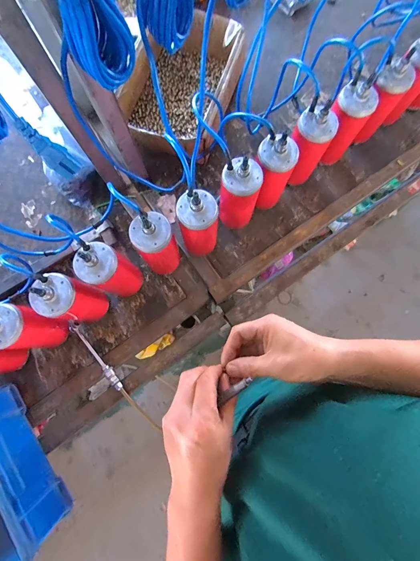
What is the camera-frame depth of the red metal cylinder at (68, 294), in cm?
54.3
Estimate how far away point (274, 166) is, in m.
0.559
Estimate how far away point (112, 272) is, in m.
0.518
